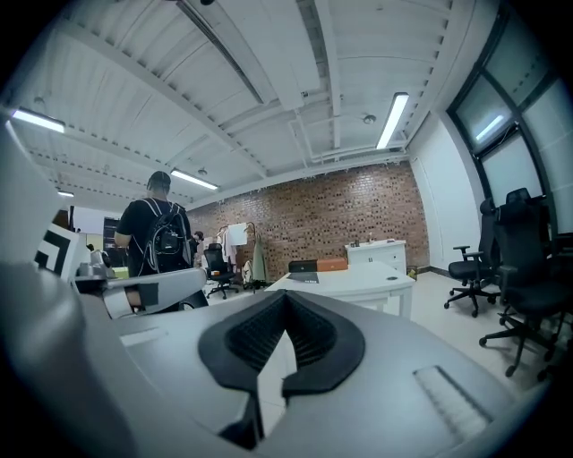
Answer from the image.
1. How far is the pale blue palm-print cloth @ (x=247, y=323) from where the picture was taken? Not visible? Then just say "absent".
absent
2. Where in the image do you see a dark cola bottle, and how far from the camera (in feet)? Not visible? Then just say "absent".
absent
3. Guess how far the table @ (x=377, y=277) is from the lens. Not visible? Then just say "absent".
2.1 feet
